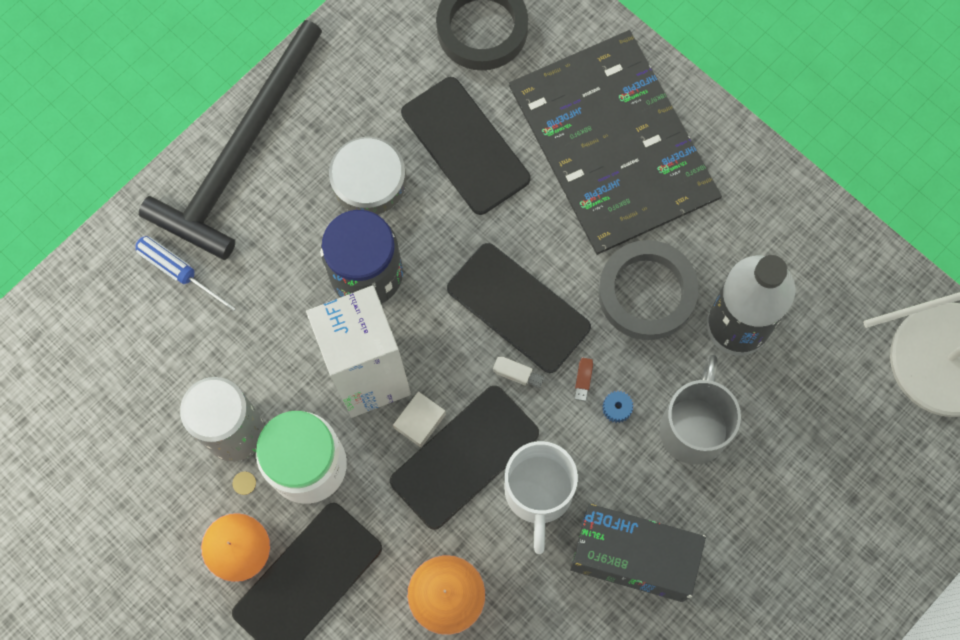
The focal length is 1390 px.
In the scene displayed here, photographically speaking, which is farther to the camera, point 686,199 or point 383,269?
point 686,199

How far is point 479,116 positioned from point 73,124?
114.7cm

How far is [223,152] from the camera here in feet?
5.145

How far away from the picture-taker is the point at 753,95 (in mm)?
2472

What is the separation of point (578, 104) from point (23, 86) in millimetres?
1310

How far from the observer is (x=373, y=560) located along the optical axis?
1458mm

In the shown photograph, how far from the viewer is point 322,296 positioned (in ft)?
5.068

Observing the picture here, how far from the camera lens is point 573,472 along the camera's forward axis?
1.419 metres

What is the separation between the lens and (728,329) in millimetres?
1451

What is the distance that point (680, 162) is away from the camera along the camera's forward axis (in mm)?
1572

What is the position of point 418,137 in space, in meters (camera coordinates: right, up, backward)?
(-0.070, 0.208, -1.588)

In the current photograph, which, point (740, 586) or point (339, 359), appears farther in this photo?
point (740, 586)

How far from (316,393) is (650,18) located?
1277 mm

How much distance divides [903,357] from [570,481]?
0.385m

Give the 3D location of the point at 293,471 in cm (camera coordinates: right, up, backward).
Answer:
(-18.7, -15.2, -139.1)

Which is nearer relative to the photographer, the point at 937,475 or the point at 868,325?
the point at 868,325

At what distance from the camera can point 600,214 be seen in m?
1.557

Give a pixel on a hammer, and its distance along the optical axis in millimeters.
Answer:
[232, 155], 1566 millimeters
